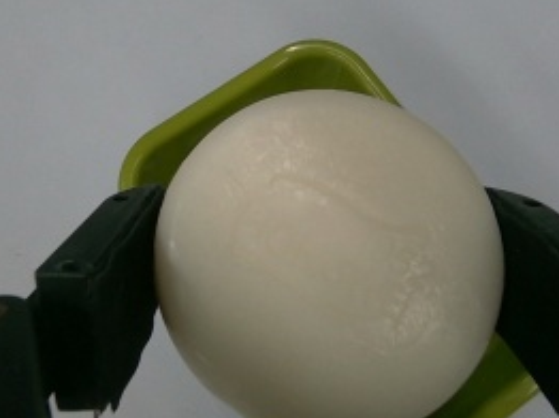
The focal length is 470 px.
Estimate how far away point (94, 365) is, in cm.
6.4
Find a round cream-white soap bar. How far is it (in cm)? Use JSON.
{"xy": [331, 246], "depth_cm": 7.1}
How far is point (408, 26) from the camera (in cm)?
19.4
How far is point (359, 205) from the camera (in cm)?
7.2
